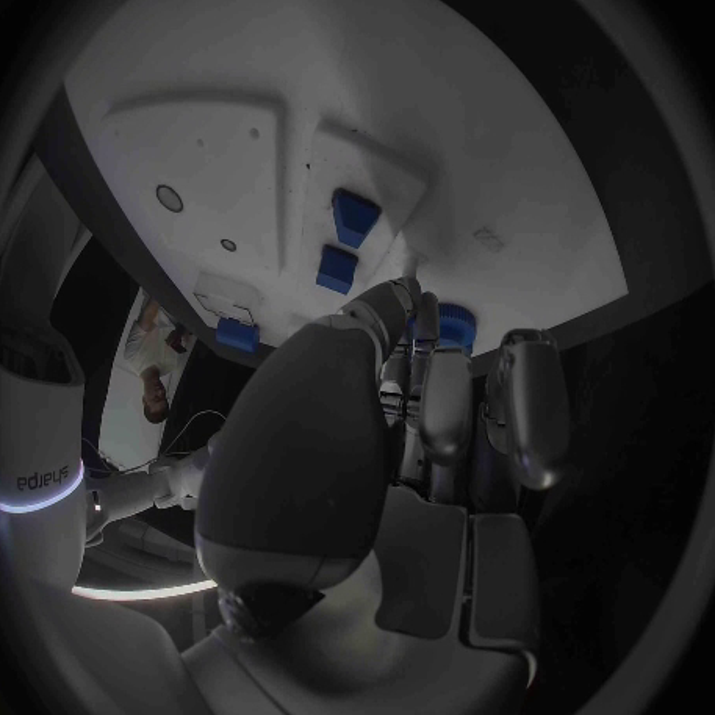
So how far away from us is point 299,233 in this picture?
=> Its depth is about 130 mm.
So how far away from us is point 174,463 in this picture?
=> Its depth is about 405 mm.
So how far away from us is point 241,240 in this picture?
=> Its depth is about 129 mm.
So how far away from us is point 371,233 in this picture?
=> Its depth is about 110 mm.
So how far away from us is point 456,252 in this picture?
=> Its depth is about 117 mm.
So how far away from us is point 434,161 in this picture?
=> Its depth is about 75 mm.
